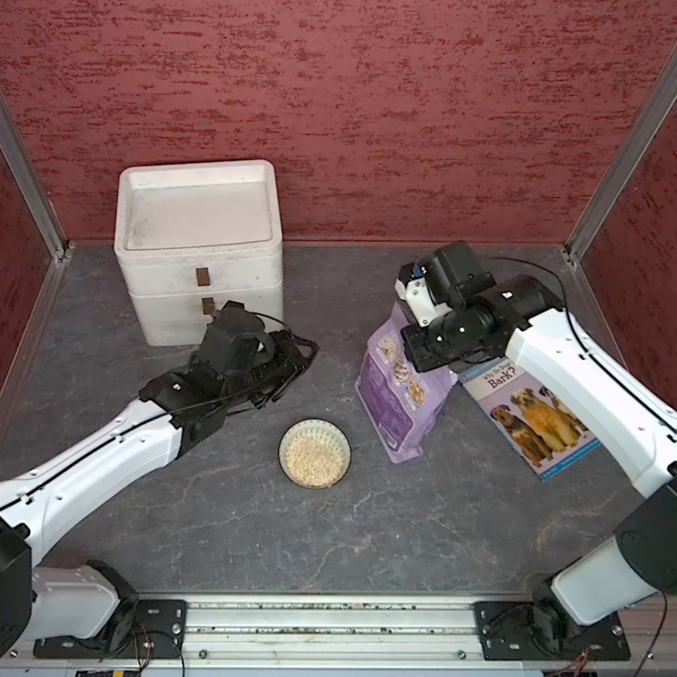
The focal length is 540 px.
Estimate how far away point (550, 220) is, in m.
1.218
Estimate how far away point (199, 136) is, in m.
1.050
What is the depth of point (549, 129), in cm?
103.7
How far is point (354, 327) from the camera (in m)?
1.091
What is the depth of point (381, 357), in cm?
88.8
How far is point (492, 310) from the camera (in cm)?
56.3
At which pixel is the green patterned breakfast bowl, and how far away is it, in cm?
(313, 453), 86.6 cm
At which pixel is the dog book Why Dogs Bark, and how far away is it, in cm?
(534, 435), 92.6 cm
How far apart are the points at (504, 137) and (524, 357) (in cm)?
64.5
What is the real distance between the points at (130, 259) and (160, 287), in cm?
7.8
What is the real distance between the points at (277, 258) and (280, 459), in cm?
32.4
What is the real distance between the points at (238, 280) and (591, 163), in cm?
76.0
